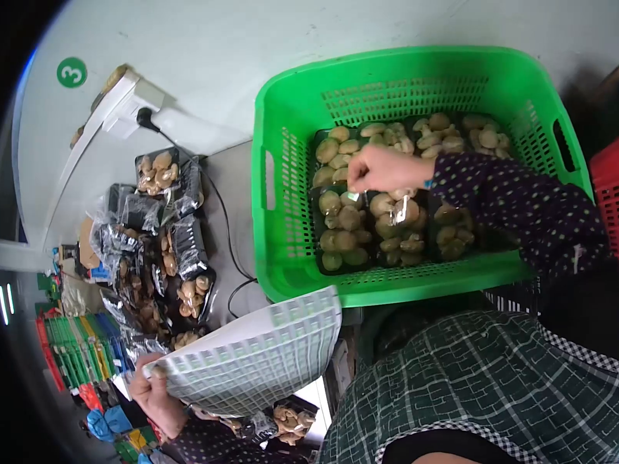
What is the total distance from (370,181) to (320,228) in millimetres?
211

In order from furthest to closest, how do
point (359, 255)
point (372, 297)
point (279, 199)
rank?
point (359, 255), point (279, 199), point (372, 297)

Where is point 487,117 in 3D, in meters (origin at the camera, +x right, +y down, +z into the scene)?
(0.423, -0.286, 0.411)

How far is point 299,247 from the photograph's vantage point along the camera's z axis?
0.486m

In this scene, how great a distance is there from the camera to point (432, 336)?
0.235m

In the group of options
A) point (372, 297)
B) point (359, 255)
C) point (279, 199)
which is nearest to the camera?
point (372, 297)

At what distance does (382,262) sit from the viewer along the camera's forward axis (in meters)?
0.523

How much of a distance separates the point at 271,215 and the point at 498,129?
0.570m

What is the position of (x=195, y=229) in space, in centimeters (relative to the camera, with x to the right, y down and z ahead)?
(-35.3, -0.6, 67.3)

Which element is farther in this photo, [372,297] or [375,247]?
[375,247]

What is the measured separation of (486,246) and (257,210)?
19.91 inches

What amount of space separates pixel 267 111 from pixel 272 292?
0.316m

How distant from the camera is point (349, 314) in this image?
2.735 ft

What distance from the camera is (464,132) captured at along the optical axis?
45.2cm

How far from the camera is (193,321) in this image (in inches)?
27.38

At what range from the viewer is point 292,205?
47.9cm

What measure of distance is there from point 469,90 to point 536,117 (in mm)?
172

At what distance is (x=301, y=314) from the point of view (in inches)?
10.72

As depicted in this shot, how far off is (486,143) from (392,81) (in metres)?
0.258

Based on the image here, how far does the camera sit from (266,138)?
0.404 meters

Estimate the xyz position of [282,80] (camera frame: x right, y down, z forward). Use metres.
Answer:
(-0.062, -0.282, 0.382)
